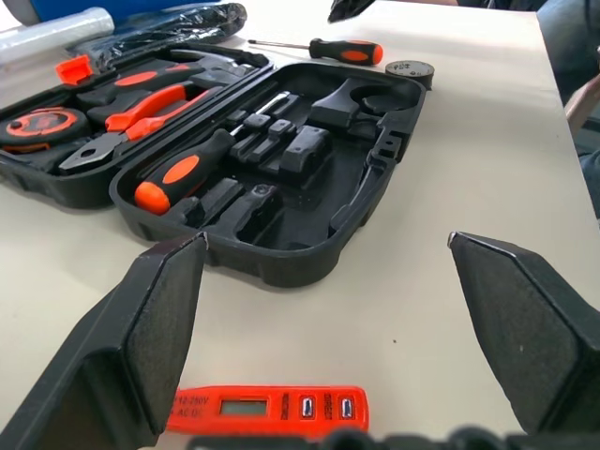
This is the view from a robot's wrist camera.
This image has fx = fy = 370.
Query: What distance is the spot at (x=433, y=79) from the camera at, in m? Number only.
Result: 0.396
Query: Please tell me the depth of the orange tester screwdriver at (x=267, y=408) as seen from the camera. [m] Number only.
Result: 0.136
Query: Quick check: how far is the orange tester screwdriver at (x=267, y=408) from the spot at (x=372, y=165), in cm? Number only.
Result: 14.7
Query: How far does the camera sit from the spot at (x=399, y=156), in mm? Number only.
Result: 257
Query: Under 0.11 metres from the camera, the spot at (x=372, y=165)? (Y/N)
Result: N
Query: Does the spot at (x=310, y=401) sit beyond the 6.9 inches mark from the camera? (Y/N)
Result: N
